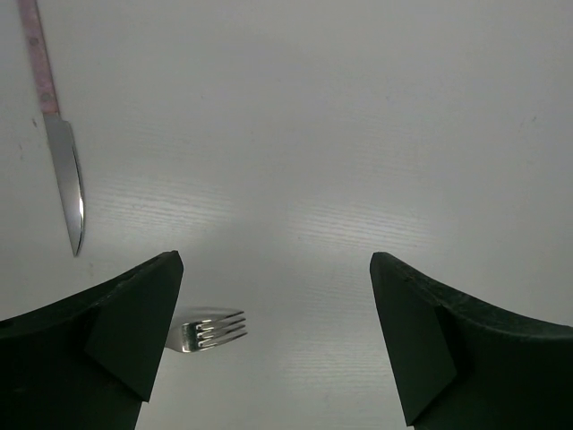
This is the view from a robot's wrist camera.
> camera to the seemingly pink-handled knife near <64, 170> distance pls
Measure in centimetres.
28.7 centimeters
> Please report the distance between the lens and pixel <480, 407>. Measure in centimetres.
7.0 centimeters
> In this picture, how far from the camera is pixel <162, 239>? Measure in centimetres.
30.2 centimeters
